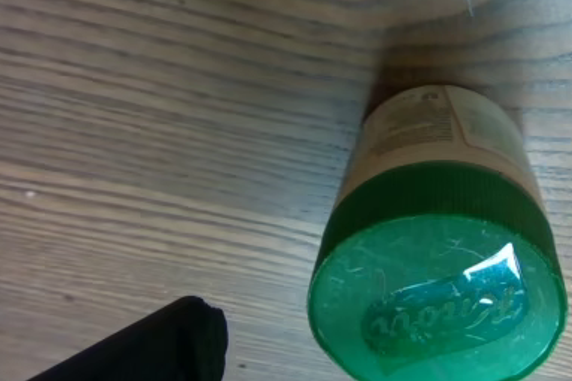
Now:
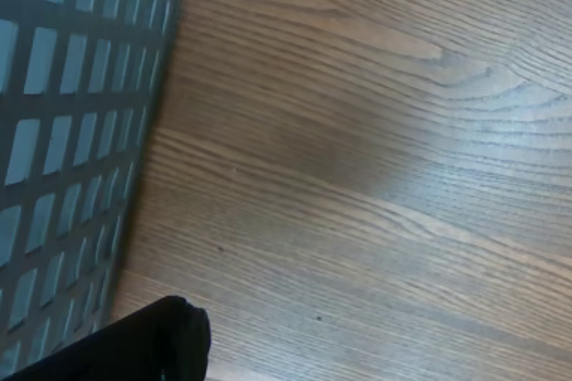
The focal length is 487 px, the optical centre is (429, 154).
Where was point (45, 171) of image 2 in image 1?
out of view
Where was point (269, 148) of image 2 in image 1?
[71, 156]
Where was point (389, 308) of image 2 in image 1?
hidden
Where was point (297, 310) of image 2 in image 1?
hidden
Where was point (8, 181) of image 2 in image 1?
out of view
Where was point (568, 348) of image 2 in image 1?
out of view
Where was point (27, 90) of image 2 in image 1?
out of view
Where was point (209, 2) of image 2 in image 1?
out of view
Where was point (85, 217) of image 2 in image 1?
out of view
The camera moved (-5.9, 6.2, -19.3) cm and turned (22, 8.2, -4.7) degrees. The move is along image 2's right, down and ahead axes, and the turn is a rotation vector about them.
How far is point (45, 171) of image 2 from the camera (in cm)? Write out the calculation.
Match in image 1: out of view, so can't triangulate
Depth ~ 20.6 cm
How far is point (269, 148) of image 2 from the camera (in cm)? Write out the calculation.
Match in image 1: (71, 156)
Lens distortion: small
Without the rotation = (71, 156) rotated by (-22, -8.2, 4.7) degrees = (-90, 327)
Disparity in x = -90 - 269 = -359 px
Pixels from centre = -90 - 429 = -519 px
Depth = (focal length * move right - pixels from centre * move ahead) / disparity = (487 * (-5.9) - (-519) * (-19.3)) / (-359) = (-2873.3 - 10016.7) / (-359) = -12890 / (-359) = 35.9 cm
